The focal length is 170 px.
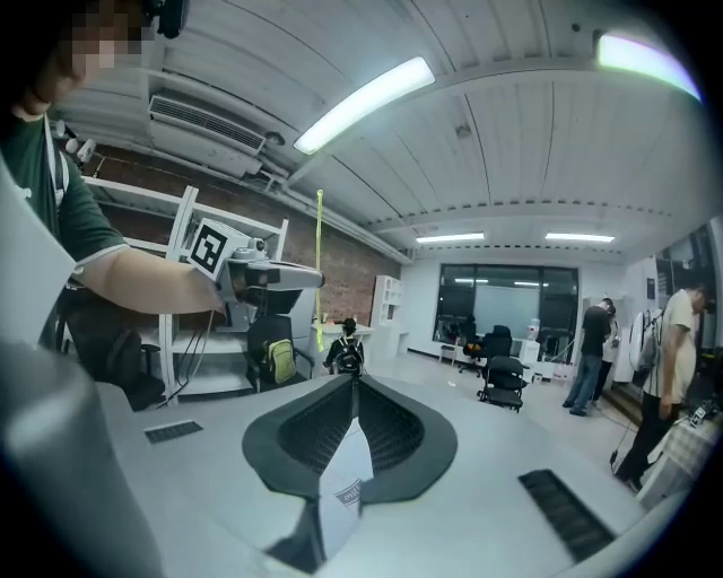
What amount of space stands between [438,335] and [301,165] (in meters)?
4.71

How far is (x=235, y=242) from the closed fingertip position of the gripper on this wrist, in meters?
0.22

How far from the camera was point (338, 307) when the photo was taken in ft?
10.73

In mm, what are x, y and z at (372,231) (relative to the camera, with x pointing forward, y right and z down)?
(3453, 308, -1236)

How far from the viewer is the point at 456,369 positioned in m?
3.25

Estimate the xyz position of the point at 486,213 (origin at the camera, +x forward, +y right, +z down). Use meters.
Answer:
(2.038, 1.893, -1.134)

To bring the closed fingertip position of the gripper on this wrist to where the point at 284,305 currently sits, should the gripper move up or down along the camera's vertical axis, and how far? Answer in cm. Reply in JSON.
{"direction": "up", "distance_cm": 2.9}

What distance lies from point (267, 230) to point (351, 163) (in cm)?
131.6

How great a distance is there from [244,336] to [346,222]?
224.5 cm

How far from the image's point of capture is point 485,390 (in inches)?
61.71

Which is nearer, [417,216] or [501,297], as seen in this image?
[417,216]

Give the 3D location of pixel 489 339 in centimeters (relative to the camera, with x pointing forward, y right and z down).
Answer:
(205.9, 190.8, 69.8)

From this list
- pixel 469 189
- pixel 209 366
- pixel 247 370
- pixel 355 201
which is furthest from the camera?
pixel 355 201

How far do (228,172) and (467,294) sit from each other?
529.0cm

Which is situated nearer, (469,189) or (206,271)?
(206,271)

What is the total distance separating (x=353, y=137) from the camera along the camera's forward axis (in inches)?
48.24

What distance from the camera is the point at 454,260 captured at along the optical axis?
4.19 meters

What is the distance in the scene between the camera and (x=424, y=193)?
220.2 centimetres

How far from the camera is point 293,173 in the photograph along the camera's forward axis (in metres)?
1.85

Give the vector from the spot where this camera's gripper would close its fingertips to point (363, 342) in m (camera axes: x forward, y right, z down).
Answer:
(3.136, 0.118, 0.956)

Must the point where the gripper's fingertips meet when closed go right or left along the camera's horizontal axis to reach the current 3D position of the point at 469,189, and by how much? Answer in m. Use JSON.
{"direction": "right", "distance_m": 1.497}

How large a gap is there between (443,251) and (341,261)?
117.25 inches

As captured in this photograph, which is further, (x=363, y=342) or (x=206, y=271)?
(x=363, y=342)

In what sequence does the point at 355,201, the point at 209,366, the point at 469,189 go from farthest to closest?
1. the point at 355,201
2. the point at 469,189
3. the point at 209,366

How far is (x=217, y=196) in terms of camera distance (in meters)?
1.61

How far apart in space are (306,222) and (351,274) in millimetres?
1376

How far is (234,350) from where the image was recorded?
1426 millimetres
